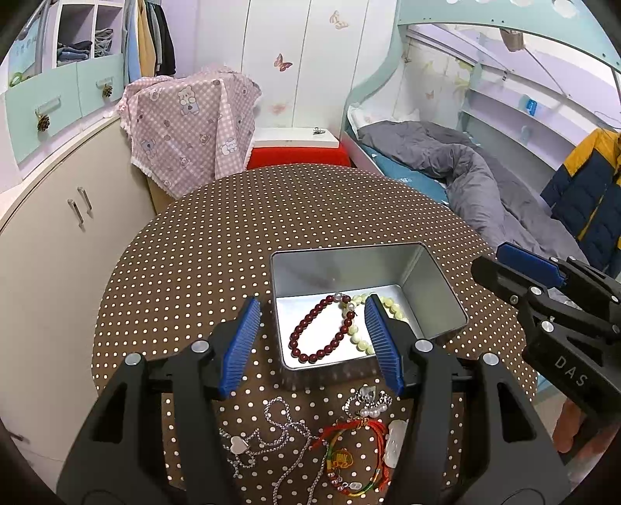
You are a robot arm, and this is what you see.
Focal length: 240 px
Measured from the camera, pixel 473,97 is 147 centimeters away.
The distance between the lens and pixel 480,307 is 24 centimeters.
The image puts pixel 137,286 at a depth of 21 centimeters.
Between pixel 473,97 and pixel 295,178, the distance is 214 centimeters.
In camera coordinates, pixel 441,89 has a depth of 149 centimeters.
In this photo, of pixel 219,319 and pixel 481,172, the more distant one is pixel 481,172.
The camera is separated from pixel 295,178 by 40 centimeters.
